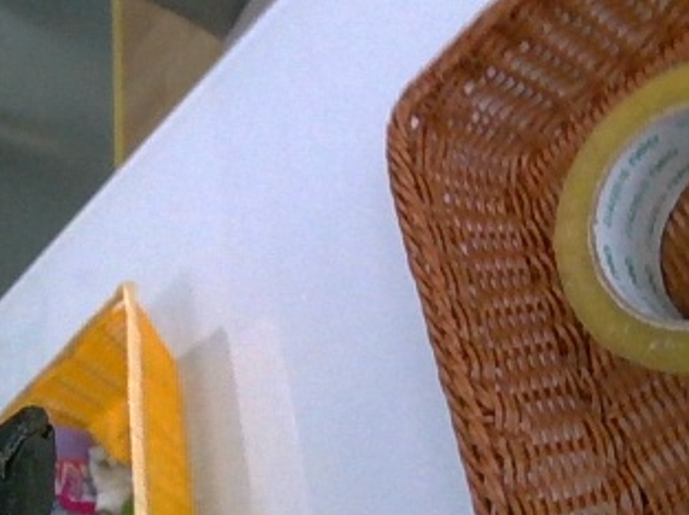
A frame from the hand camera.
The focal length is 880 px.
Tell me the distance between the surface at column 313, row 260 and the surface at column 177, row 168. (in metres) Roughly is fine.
About 0.23 m
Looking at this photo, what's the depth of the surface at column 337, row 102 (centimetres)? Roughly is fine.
About 59 cm
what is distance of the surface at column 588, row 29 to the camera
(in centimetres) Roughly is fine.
About 38 cm
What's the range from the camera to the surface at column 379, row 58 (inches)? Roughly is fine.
About 22 in
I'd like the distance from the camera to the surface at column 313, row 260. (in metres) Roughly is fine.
About 0.56 m
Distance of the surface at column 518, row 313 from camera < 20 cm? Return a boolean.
False
